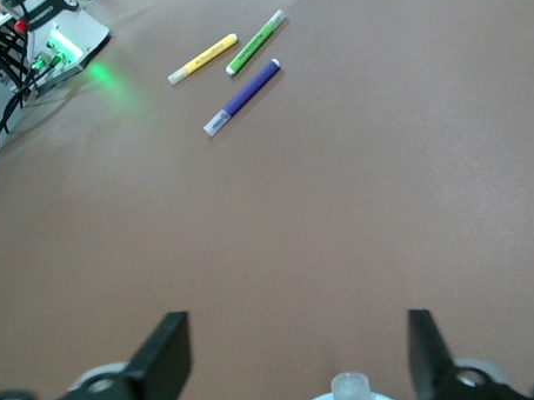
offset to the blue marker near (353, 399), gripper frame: right: 0.8 inches, down: 1.6 inches, forward: 0.6 inches
